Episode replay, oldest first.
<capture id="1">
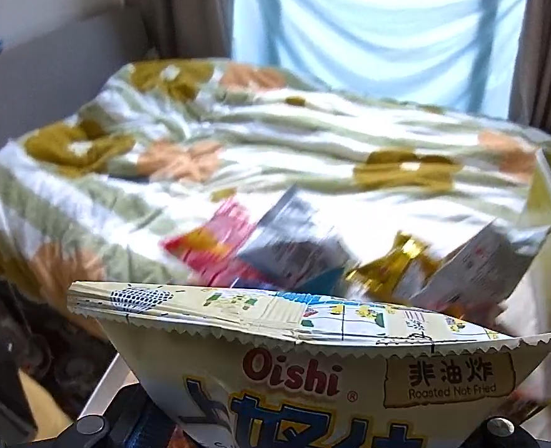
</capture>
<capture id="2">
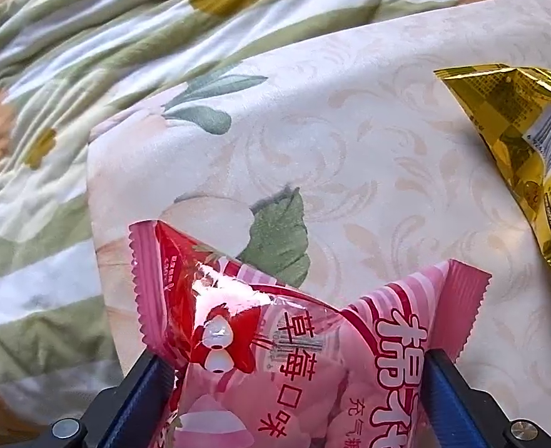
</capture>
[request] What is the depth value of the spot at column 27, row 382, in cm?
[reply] 37.8
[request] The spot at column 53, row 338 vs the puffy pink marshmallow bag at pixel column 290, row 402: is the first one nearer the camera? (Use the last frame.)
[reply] No
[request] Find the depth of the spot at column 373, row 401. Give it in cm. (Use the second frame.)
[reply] 9.0
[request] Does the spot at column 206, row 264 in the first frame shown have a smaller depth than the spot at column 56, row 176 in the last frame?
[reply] Yes
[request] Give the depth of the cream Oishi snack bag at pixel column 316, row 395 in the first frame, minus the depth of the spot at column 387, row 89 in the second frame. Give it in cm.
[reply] -13.3
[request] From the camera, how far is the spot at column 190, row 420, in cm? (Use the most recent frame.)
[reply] 8.1
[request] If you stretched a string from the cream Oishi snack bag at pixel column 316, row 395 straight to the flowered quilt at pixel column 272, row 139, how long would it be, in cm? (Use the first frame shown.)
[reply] 107.5
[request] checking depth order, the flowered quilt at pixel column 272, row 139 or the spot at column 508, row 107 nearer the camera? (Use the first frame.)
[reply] flowered quilt at pixel column 272, row 139
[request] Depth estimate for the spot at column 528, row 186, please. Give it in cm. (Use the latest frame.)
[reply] 15.6
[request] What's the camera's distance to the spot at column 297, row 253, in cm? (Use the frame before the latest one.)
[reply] 36.5
